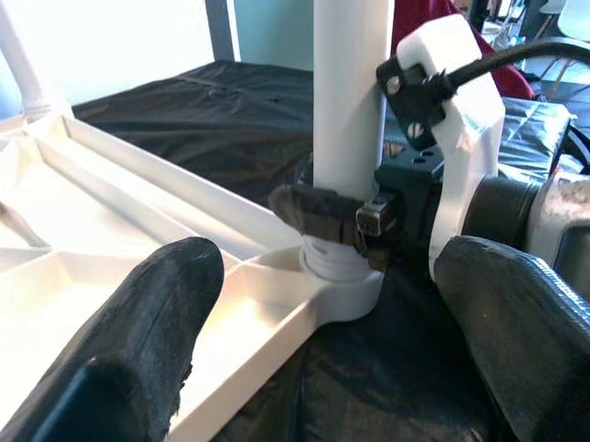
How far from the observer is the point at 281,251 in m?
0.230

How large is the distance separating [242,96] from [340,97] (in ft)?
1.462

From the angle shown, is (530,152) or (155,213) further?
(530,152)

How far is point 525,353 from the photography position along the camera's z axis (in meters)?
0.068

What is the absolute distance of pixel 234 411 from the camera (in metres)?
0.183

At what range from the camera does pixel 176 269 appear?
7.7 centimetres

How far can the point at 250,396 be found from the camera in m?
0.190

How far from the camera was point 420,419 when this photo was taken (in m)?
0.184

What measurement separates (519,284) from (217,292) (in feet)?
0.228

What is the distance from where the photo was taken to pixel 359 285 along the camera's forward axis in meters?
0.213

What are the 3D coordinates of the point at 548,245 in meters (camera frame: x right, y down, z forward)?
(0.093, 0.010, 0.142)

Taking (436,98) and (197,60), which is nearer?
(436,98)

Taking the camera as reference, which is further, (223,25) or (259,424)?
(223,25)

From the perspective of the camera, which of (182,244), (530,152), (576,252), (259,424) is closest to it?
(182,244)

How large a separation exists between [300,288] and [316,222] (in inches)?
1.81

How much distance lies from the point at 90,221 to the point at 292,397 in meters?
0.221

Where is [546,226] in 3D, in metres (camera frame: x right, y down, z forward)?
(0.092, 0.003, 0.142)

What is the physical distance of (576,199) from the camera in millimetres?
140

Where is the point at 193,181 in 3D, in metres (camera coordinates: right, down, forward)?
(-0.088, -0.030, 0.309)

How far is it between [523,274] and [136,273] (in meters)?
0.073

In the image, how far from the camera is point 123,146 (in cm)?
36.3

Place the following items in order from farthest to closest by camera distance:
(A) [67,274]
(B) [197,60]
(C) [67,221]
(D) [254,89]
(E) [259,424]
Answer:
(B) [197,60]
(D) [254,89]
(C) [67,221]
(A) [67,274]
(E) [259,424]

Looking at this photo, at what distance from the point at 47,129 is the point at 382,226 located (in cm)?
41.5
